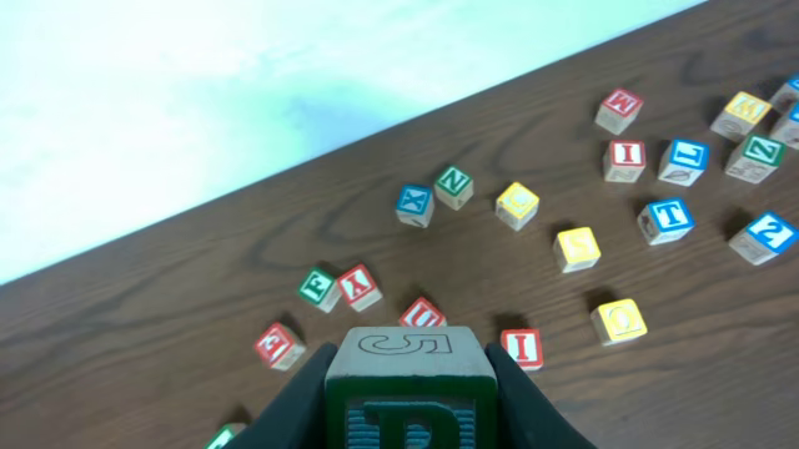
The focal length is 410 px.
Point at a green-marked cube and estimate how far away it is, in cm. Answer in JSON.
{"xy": [320, 292], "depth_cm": 38.8}
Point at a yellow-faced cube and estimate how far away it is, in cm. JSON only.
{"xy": [617, 318], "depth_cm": 33.1}
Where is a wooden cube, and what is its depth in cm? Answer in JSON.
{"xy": [408, 379], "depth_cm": 6.9}
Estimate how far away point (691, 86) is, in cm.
44.5
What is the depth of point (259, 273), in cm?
44.3
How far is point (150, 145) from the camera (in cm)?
40.4
